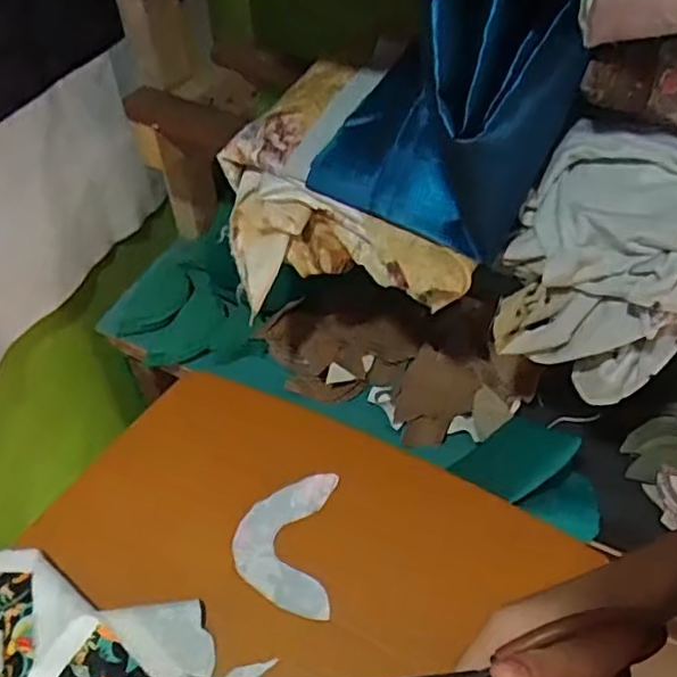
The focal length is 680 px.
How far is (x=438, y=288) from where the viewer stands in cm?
57.4

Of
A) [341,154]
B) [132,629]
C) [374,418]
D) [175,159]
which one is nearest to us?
[132,629]

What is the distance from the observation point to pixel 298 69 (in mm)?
836

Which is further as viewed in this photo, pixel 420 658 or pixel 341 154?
pixel 341 154

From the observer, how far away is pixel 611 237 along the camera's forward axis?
0.519 metres

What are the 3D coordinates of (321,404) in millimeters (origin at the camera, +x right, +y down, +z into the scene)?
(-20, 80, 809)

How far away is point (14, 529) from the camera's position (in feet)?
3.015

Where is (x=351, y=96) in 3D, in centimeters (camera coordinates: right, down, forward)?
(1.3, -22.2, 66.2)

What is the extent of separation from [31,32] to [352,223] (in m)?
0.401

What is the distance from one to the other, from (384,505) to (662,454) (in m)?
0.326

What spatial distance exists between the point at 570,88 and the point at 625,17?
127mm

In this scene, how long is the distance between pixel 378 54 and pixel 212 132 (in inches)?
8.03

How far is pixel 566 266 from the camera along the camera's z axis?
0.545m

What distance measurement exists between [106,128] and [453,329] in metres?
0.480

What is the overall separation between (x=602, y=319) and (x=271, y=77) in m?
0.528

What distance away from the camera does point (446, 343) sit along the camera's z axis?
0.840m

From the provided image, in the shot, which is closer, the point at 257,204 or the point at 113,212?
the point at 257,204

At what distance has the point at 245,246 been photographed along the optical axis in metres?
0.653

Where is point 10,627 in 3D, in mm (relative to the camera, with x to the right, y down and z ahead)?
(-263, 233, 538)

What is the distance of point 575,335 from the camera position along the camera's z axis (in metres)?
0.561

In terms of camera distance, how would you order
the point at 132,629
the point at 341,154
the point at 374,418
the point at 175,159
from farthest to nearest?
the point at 175,159 → the point at 374,418 → the point at 341,154 → the point at 132,629

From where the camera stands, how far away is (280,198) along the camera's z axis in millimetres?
624
